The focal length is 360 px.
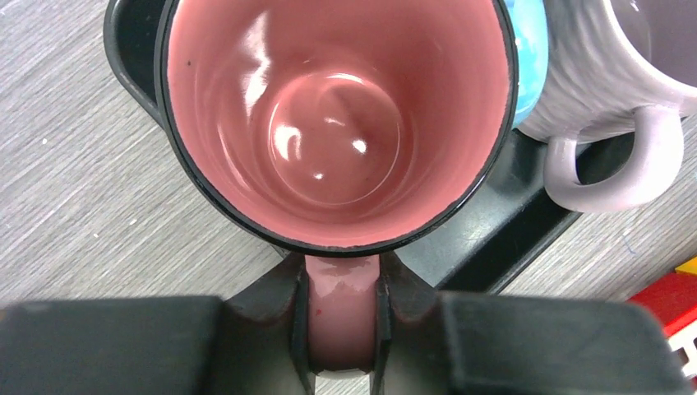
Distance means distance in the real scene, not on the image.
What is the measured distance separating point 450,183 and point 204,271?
160mm

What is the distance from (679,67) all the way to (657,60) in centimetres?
2.0

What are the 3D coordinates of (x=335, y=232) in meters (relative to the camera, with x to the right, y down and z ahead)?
(-0.003, 0.008, 0.091)

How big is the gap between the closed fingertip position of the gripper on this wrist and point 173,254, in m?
0.108

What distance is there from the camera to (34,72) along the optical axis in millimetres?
191

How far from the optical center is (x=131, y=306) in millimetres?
34

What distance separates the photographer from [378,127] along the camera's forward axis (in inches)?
4.97

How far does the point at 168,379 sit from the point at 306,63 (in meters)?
0.108

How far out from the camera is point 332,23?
0.353ft

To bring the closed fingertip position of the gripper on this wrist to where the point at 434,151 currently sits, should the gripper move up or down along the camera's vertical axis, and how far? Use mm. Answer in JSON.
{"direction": "up", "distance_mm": 32}

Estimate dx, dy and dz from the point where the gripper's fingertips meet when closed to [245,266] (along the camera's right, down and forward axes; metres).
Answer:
(-0.056, 0.020, 0.051)

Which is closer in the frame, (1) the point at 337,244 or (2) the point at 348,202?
(1) the point at 337,244

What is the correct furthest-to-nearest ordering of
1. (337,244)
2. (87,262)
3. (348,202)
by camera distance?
(87,262) > (348,202) > (337,244)

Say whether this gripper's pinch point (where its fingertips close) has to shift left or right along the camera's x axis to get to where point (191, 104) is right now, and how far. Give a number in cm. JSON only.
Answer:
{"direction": "left", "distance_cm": 3.6}

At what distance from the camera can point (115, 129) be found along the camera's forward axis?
0.195m

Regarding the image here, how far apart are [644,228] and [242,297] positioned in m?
0.243

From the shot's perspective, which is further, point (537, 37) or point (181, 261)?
point (181, 261)

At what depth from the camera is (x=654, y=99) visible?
0.427 feet

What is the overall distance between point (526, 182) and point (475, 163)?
14.3cm

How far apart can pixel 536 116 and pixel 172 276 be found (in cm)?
21.4

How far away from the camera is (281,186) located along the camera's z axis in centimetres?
12.3

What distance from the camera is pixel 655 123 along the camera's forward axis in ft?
0.436

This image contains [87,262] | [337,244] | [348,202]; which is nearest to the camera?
[337,244]

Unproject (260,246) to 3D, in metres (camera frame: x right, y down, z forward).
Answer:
(-0.050, 0.026, 0.201)

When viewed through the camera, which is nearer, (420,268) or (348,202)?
(348,202)

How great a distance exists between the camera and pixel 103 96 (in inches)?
7.63

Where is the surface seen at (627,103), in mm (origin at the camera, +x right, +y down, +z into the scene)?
(110, -38, 138)
